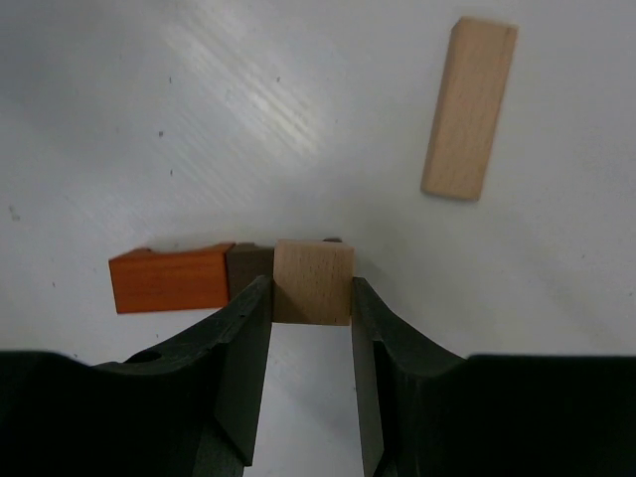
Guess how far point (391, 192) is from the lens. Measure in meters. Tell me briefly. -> In camera coordinates, point (391, 192) has a depth of 0.220 m.
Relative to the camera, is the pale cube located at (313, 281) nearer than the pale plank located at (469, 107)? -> yes
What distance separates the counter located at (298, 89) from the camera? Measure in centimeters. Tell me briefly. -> From the viewpoint of this photo, the counter located at (298, 89) is 21.1 cm away.
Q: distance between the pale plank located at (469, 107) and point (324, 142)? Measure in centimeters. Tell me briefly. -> The distance of the pale plank located at (469, 107) from point (324, 142) is about 7.8 cm.
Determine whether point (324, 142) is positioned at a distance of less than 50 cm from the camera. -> yes
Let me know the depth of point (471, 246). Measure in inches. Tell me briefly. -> Relative to the camera, point (471, 246) sits at a depth of 8.9 in.
